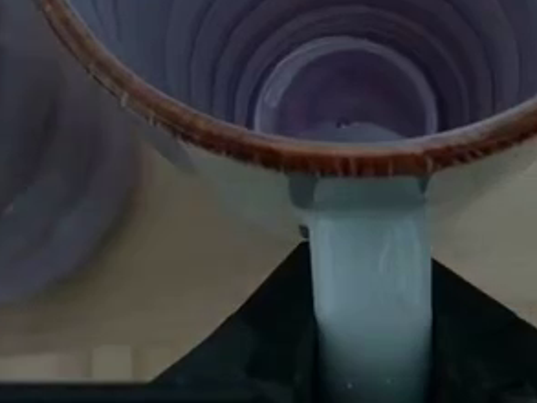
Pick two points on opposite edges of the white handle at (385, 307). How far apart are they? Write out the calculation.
Real size ≈ 1.5 cm
Endpoints: (316, 314), (429, 303)
Size in the image = √((429 − 316)² + (314 − 303)²) = 114 px
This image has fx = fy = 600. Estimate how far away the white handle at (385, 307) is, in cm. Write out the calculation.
Depth = focal length × real size ÷ size in the image = 600 × 1.5 ÷ 114 = 7.9 cm
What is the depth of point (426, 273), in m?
0.08
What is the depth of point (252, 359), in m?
0.06
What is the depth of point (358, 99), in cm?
14.7
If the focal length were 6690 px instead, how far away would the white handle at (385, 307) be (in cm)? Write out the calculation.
Depth = focal length × real size ÷ size in the image = 6690 × 1.5 ÷ 114 = 88.0 cm
